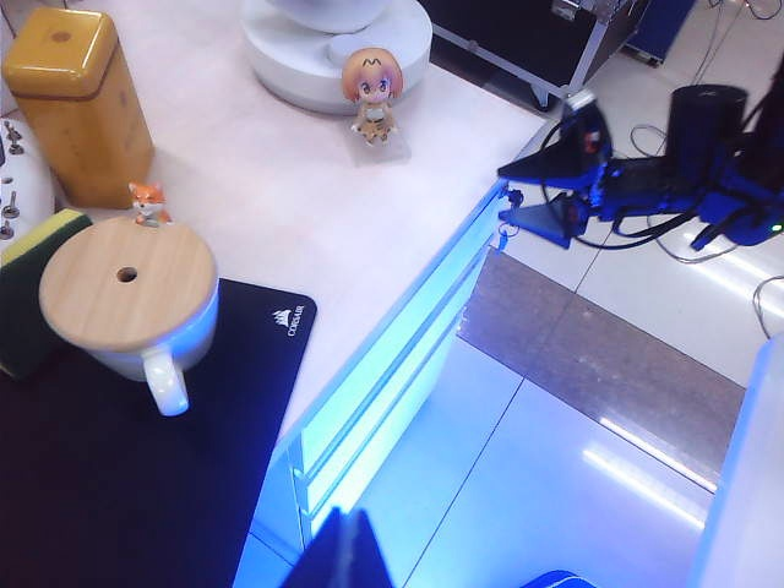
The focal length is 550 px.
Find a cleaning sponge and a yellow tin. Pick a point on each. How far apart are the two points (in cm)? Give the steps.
Cleaning sponge: at (28, 339), depth ≈ 37.9 cm
Yellow tin: at (66, 74), depth ≈ 38.2 cm
Gap across the image ≈ 18.3 cm
Depth gap = 38.2 − 37.9 = 0.3 cm
Straight-line distance = √(gap across the image² + depth gap²) = √(18.3² + 0.3²) = 18.3 cm
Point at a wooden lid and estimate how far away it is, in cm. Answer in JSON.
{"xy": [124, 282], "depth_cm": 35.8}
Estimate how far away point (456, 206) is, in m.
0.541
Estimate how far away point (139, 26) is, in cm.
63.3
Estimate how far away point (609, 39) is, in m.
1.632
